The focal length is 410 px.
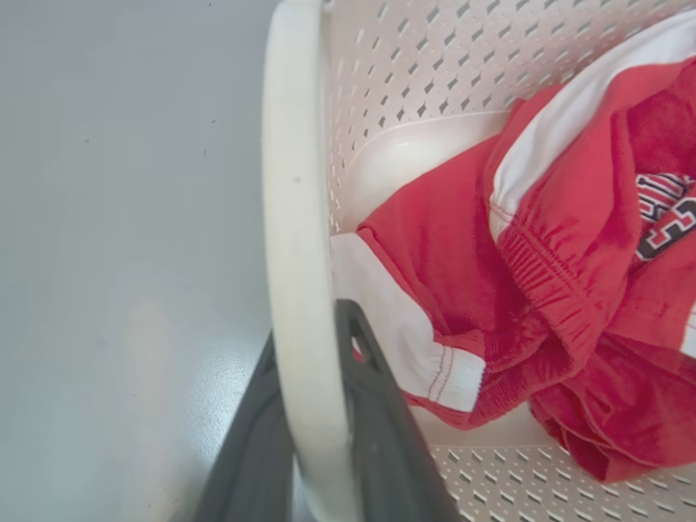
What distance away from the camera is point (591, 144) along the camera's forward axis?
0.532 ft

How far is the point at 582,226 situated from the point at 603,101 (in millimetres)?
56

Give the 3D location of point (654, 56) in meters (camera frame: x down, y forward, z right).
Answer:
(-0.085, 0.170, 0.127)

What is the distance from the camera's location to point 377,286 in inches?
6.99

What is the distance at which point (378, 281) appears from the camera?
0.178m

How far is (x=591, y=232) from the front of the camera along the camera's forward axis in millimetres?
158

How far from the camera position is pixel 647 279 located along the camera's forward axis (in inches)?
6.81

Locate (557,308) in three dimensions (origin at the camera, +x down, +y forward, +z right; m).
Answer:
(0.018, 0.160, 0.079)

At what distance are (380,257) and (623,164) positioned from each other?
103mm

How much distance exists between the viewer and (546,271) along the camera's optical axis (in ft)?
0.528

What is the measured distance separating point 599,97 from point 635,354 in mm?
112

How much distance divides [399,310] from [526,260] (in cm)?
5.4

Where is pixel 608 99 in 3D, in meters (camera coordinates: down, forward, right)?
(-0.066, 0.168, 0.105)

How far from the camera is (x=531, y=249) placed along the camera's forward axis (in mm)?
164

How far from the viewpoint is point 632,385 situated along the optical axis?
0.612 feet

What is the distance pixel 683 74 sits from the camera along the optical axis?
0.175 meters
